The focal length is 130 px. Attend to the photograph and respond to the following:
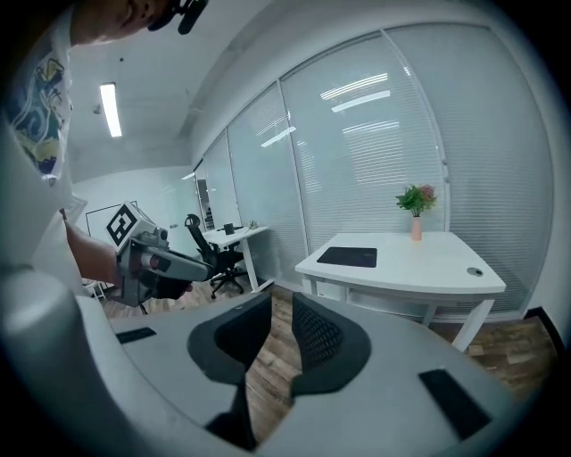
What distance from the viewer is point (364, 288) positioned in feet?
1.391

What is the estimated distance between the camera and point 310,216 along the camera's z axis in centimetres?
124.2

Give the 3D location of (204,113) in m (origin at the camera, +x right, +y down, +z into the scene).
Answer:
(-1.905, -2.648, 2.387)

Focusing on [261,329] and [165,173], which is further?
[165,173]

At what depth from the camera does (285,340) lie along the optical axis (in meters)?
0.906

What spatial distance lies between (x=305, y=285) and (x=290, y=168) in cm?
106.3

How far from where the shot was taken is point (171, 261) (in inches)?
6.20

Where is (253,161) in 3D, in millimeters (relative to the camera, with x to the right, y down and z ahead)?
(-390, -807, 1594)

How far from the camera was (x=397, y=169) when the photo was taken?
0.705m

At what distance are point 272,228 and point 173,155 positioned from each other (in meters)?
3.786

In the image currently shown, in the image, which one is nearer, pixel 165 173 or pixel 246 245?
pixel 246 245

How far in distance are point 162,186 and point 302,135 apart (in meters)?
3.633

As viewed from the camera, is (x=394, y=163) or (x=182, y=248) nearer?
(x=394, y=163)

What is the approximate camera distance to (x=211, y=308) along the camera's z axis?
7.2 centimetres

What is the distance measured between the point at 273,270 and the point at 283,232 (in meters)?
0.625

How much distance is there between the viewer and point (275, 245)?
1.647 meters

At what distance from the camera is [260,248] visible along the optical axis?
6.104 feet

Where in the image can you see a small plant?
(414,198)
